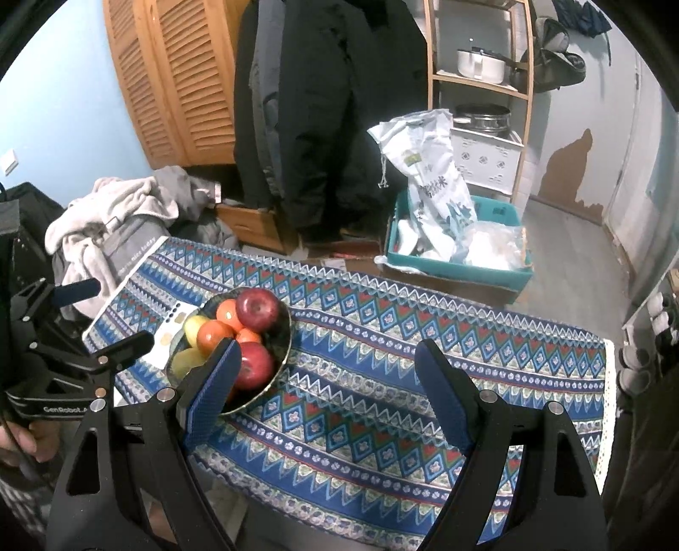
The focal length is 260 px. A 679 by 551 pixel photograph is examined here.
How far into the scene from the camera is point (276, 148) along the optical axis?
59.6cm

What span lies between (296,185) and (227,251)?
23.4 cm

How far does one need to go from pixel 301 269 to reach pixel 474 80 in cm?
67.3

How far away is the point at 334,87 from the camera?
471 mm

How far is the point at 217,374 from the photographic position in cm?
8.9

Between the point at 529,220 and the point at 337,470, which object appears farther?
the point at 529,220

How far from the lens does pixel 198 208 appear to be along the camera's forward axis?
0.920m

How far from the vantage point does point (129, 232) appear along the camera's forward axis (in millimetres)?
581

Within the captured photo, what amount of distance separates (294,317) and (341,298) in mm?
89

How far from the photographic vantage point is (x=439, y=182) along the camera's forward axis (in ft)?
1.883

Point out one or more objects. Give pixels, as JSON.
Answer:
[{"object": "bowl", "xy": [283, 339]}]

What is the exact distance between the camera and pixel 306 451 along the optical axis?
0.952 ft

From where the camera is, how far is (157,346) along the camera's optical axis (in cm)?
44.3

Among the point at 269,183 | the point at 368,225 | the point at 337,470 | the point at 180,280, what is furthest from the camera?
the point at 368,225

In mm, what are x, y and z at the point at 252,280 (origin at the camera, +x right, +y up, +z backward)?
(-158, -14, -528)

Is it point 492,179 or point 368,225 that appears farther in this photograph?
point 368,225

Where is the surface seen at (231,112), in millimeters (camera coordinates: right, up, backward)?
(-305, 506, -668)

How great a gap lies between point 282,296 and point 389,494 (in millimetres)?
388
